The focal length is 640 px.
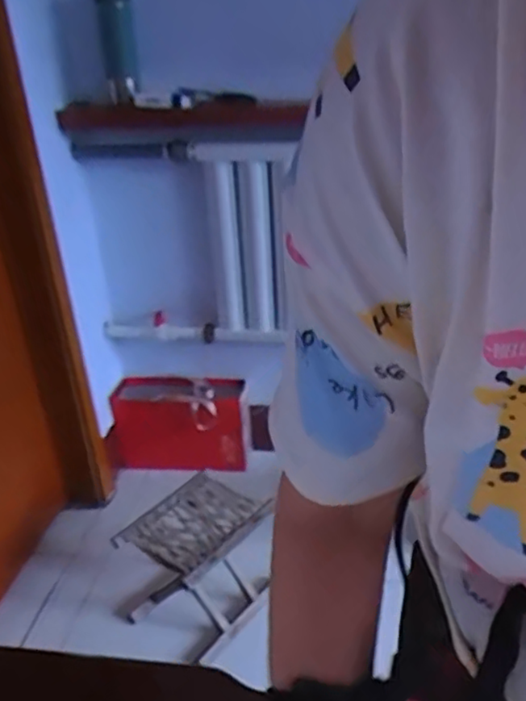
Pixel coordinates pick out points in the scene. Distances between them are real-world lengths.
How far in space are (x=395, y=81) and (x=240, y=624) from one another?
4.493 feet

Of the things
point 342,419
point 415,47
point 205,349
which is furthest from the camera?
point 205,349

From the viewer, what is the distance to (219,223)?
1642mm

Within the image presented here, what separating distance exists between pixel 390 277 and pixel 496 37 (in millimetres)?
84

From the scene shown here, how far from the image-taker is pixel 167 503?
4.724 ft

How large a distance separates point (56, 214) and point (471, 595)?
4.653 ft

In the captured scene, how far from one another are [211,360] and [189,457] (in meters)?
0.314

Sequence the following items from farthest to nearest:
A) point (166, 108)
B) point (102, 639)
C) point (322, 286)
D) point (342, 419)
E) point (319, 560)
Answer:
point (166, 108) → point (102, 639) → point (319, 560) → point (342, 419) → point (322, 286)

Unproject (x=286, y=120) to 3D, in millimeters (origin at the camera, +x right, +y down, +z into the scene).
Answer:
(60, -575, 1645)

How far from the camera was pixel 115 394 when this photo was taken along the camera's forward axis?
1.875 m

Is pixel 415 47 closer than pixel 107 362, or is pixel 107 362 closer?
pixel 415 47

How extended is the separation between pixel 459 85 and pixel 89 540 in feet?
5.450

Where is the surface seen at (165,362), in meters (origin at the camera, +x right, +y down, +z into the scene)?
(-0.282, 0.036, 1.874)

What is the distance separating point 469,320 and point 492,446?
0.056m

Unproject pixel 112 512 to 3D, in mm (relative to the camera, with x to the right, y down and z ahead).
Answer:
(-419, 452, 1775)

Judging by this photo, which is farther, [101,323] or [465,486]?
[101,323]

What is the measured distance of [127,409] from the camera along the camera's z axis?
1889mm

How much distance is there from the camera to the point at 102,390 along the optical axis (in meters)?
1.852

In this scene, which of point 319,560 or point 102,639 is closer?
point 319,560

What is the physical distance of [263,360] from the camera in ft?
5.873

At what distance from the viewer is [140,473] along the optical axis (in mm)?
1891

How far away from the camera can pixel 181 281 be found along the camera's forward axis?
1.745 m

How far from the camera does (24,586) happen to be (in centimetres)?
151.8
